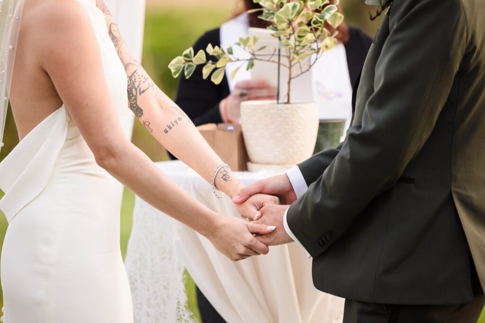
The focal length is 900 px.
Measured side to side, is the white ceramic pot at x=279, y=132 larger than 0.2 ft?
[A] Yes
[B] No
A
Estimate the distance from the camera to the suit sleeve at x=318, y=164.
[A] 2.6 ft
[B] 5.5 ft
B
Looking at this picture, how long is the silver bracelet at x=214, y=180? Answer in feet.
0.2 ft
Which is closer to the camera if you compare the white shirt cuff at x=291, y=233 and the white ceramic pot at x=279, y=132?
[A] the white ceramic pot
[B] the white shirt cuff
B
